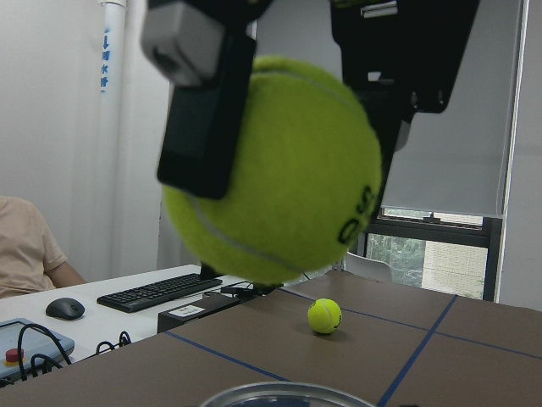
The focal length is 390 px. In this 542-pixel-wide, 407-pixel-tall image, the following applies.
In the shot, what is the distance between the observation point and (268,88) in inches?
4.32

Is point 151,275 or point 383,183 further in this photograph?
point 151,275

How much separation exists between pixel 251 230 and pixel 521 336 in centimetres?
97.4

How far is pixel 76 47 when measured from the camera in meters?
2.252

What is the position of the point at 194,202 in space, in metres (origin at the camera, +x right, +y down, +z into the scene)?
(-0.021, -0.001, 0.110)

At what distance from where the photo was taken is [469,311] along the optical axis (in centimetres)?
101.9

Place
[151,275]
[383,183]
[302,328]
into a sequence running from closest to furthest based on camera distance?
[383,183] < [302,328] < [151,275]

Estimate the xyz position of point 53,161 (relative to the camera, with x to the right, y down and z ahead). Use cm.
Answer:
(-121.3, -24.4, 219.3)

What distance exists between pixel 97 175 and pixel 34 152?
1.106 ft

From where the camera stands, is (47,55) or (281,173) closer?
(281,173)

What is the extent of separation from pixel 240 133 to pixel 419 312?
0.990 m

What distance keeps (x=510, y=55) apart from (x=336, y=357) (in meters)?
2.181

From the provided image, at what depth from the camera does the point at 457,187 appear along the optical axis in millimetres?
2256

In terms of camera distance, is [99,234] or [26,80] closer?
[26,80]

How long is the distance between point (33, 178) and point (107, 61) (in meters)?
0.782

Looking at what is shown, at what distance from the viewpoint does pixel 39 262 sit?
1492mm

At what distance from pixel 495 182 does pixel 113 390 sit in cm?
222.6

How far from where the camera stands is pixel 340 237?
11.8 cm

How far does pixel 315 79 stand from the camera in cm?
11.8

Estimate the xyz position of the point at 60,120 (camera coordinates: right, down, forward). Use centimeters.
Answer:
(-118.3, -47.4, 220.8)

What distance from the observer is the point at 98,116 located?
2354 mm

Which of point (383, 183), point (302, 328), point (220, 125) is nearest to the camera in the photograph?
point (220, 125)

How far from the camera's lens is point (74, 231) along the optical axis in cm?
231.1
